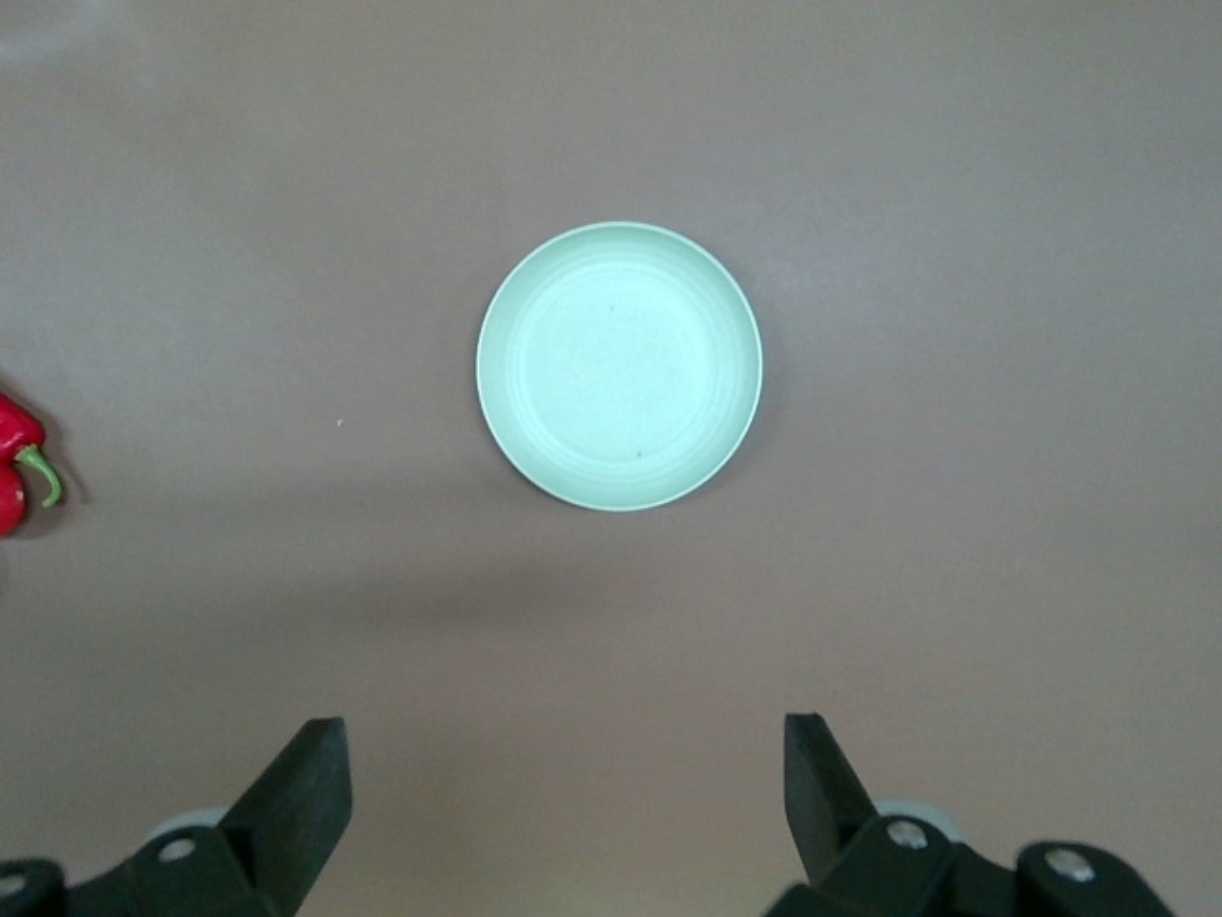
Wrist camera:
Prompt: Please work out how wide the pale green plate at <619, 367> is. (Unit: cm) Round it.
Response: About 23cm

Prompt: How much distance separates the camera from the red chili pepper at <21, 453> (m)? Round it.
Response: About 0.61m

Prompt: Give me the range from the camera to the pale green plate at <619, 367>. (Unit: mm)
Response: About 598mm

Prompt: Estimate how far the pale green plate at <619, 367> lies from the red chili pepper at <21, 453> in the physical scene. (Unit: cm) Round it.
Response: About 50cm

